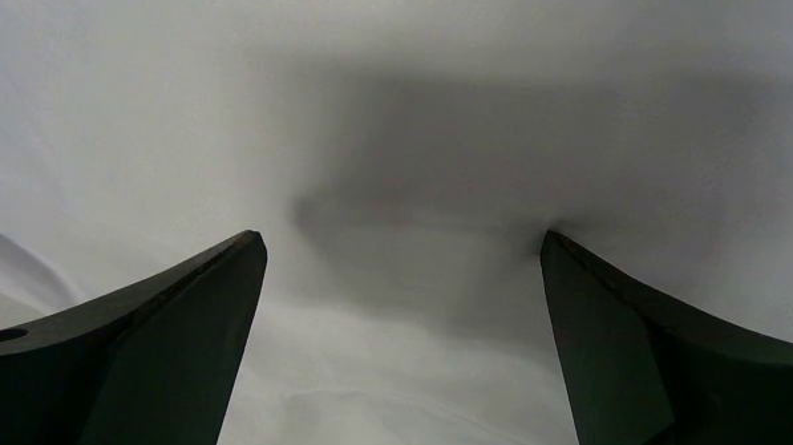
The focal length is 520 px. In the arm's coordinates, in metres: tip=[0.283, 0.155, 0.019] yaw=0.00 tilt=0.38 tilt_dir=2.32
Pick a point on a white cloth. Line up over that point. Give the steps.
White cloth: pixel (396, 65)
Spot straight below the gripper: (413, 222)
Error right in the picture ≈ -0.003 m
Error up in the picture ≈ 0.050 m
Picture right, in the arm's axes = (cos(yaw), sin(yaw)) = (cos(0.00), sin(0.00)) = (1.000, 0.000)
Picture up, in the arm's axes = (-sin(yaw), cos(yaw)) = (0.000, 1.000)
Move = error right · picture right + error up · picture up = -0.003 · (1.000, 0.000) + 0.050 · (0.000, 1.000) = (-0.003, 0.050) m
Target = tip + move = (0.283, 0.155) + (-0.003, 0.050) = (0.280, 0.205) m
Distance to move = √((-0.003)² + 0.050²) = 0.050 m
Lined up to begin with (within 0.02 m)? 0.050 ≥ 0.02, so no
